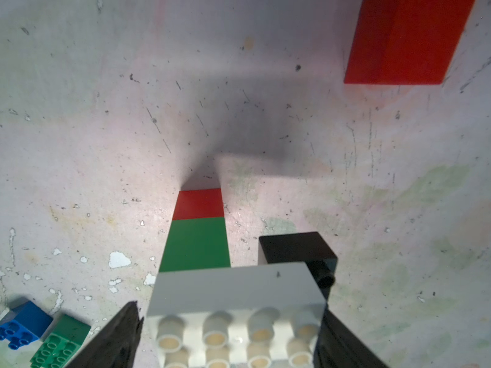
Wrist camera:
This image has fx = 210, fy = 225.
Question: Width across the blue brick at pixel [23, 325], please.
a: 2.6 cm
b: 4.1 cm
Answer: b

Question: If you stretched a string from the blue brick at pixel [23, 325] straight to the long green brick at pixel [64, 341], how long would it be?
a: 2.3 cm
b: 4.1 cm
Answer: b

